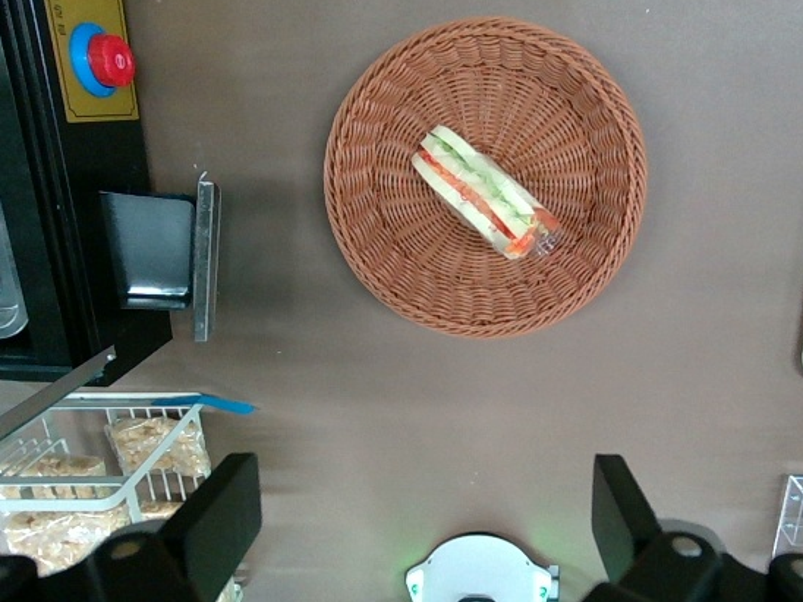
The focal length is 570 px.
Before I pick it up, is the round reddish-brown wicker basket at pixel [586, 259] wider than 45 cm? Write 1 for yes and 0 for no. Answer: 0
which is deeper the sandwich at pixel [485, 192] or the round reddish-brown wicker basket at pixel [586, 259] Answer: The round reddish-brown wicker basket
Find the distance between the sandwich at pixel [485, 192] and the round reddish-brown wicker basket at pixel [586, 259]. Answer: 0.139 m
